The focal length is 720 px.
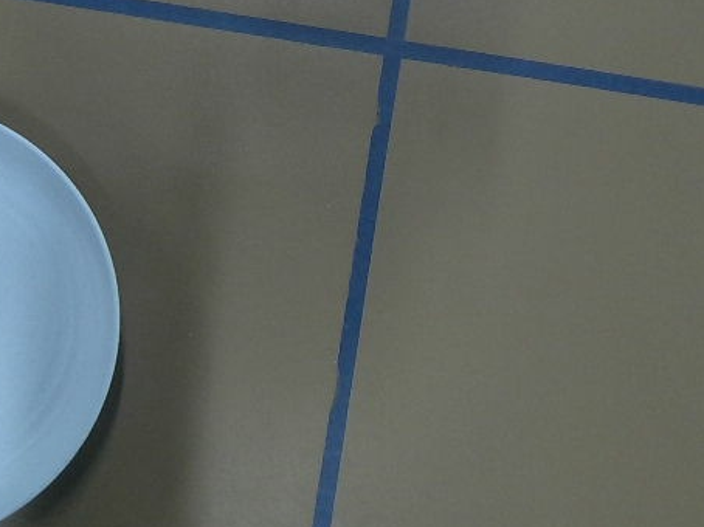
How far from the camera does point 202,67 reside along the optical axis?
39.3 cm

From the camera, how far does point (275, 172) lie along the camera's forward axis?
39.7cm

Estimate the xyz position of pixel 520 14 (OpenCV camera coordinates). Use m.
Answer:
(0.095, -0.141, 0.410)

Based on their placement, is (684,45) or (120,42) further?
(684,45)

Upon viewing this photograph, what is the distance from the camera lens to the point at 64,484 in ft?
1.282

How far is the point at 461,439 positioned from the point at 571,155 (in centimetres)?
17.1

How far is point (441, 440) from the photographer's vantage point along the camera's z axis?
40.6cm

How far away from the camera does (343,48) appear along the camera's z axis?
400 mm

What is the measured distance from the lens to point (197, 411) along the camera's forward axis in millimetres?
395

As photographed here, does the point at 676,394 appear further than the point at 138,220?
Yes

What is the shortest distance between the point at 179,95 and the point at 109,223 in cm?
8.2

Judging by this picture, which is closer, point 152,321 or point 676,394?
point 152,321

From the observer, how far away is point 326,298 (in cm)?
40.0

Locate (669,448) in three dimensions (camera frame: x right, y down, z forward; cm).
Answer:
(17.7, 10.3, 41.9)

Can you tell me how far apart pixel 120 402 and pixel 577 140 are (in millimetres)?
296

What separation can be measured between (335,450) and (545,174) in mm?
194

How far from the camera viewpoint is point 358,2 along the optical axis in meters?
0.401

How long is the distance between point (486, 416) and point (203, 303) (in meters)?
0.169

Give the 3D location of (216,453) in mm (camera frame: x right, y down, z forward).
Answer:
(-75, 105, 396)

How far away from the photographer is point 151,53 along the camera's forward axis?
1.281ft

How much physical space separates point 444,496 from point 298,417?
0.092 m
